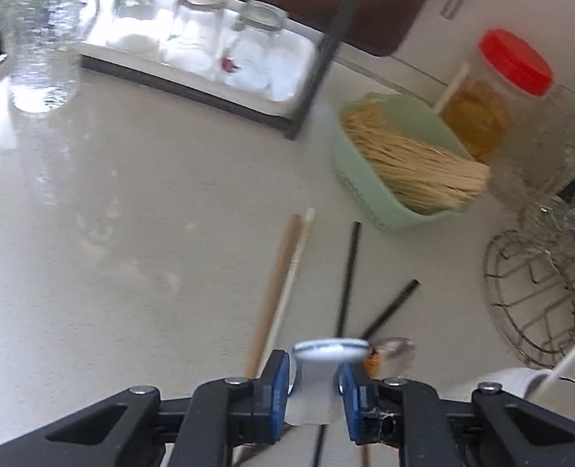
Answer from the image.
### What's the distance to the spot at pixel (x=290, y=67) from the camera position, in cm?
47.1cm.

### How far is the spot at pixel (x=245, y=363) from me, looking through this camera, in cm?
30.2cm.

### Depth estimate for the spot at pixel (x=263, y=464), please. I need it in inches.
10.5in.

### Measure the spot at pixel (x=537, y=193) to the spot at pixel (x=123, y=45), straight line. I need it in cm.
49.6cm.

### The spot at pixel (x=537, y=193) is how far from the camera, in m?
0.445m.

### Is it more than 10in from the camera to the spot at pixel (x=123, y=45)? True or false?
True.

